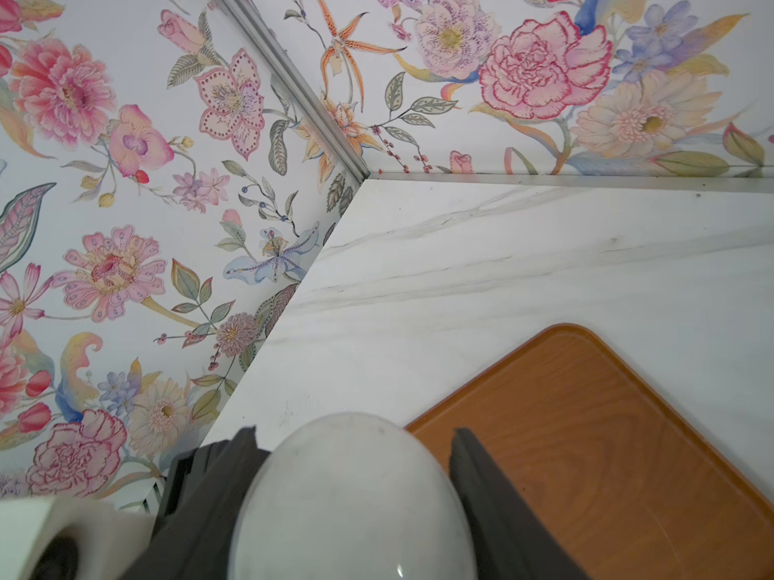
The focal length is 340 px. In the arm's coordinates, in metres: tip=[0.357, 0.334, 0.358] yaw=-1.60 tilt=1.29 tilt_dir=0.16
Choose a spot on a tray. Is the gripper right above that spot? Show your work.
Tray: at (641, 499)
Going straight down, the gripper lands at: (356, 455)
Offset right in the image ≈ 0.069 m
Offset up in the image ≈ 0.039 m (measured parallel to the ground, though from here the point appears below the landing spot)
Image right, in the arm's axes = (cos(yaw), sin(yaw)) = (cos(-1.60), sin(-1.60)) = (-0.029, -1.000)
Image up, in the arm's axes = (-sin(yaw), cos(yaw)) = (1.000, -0.029)
Move = offset right × image right + offset up × image up = 0.069 × (-0.029, -1.000) + 0.039 × (1.000, -0.029) = (0.037, -0.070) m
Target = tip + move = (0.357, 0.334) + (0.037, -0.070) = (0.394, 0.264) m
Length of the move = √(0.037² + (-0.070)²) = 0.079 m
Lined up (within 0.02 m)? 0.079 ≥ 0.02, so no
